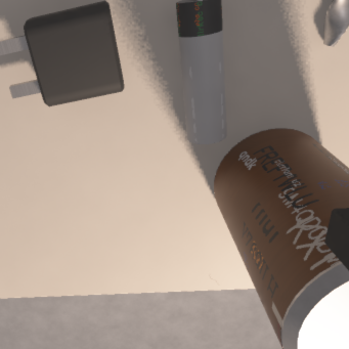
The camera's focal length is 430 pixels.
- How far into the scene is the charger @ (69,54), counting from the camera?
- 19.5 cm.
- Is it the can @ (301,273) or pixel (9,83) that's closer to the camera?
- The can @ (301,273).
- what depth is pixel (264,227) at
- 18.7 cm.
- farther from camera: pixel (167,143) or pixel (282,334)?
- Pixel (167,143).
